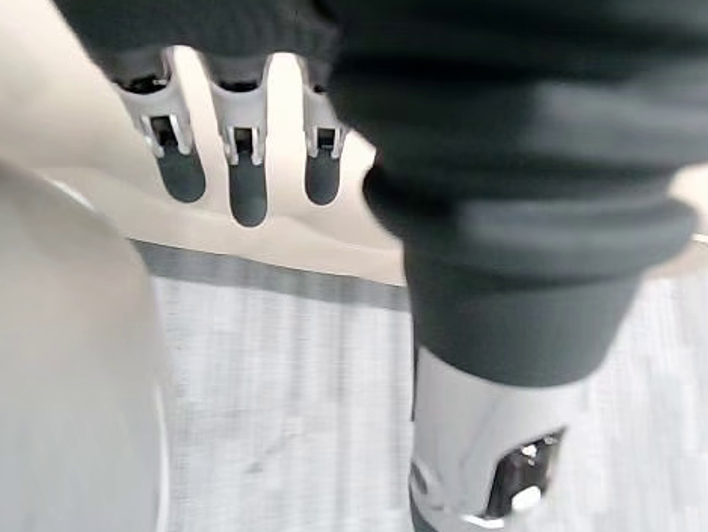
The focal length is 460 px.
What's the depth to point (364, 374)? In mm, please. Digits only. 728
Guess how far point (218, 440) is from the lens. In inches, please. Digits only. 21.9
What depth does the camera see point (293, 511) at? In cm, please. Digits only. 60.6
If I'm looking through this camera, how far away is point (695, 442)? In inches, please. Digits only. 55.5
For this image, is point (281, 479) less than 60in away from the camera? Yes.
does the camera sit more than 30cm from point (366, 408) Yes.
